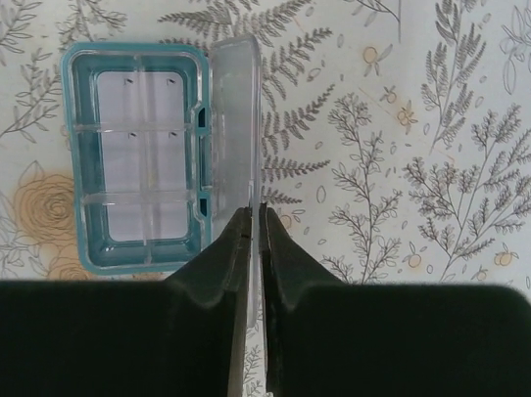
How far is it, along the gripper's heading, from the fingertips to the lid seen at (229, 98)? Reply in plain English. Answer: About 6.1 centimetres.
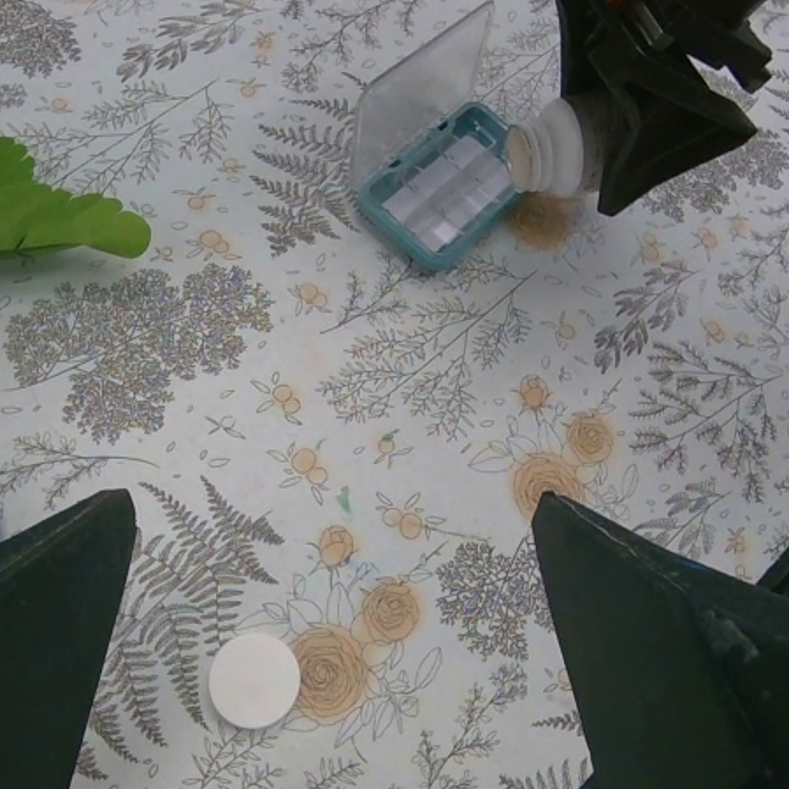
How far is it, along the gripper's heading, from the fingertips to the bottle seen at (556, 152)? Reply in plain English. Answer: About 24.9 centimetres.
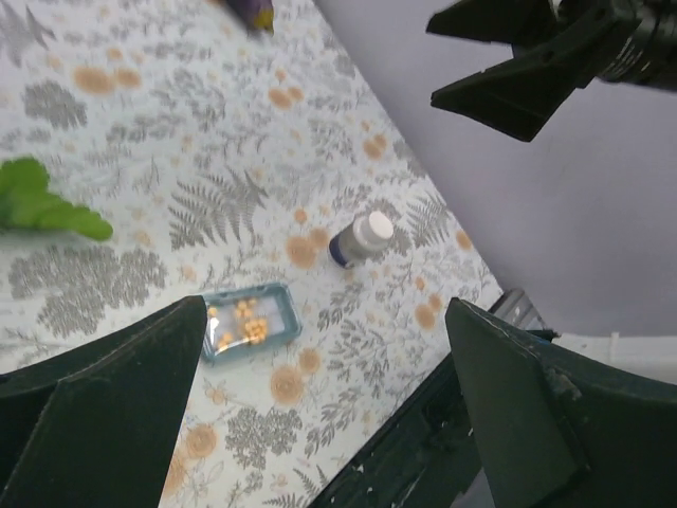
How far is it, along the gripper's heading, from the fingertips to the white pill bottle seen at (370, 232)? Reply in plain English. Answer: About 26.8 centimetres.
